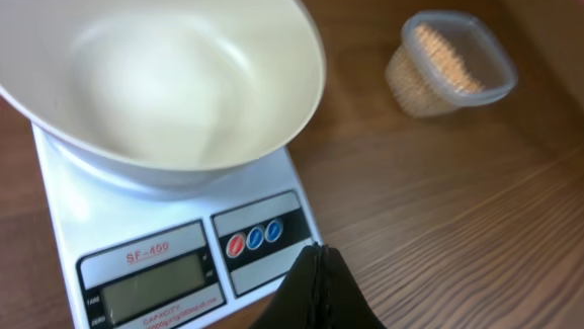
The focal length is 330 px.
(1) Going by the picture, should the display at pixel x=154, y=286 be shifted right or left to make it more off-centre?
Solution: Left.
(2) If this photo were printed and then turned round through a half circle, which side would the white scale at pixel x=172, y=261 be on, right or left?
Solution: Right.
